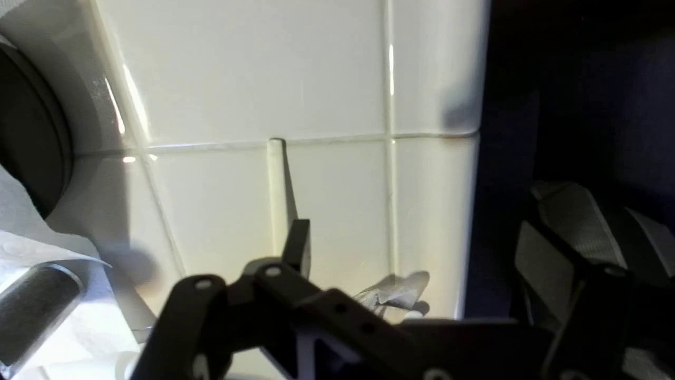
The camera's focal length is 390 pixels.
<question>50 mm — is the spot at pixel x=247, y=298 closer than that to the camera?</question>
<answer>no</answer>
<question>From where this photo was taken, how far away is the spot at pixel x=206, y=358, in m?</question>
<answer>The spot at pixel x=206, y=358 sits about 0.089 m away.</answer>
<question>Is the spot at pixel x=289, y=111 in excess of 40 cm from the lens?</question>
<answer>no</answer>
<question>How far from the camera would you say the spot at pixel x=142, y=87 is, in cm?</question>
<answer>Somewhere near 22.7 cm.</answer>
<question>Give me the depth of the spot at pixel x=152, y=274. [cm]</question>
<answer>About 29.0 cm.</answer>
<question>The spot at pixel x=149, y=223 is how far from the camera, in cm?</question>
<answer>I'd say 26.9 cm.</answer>
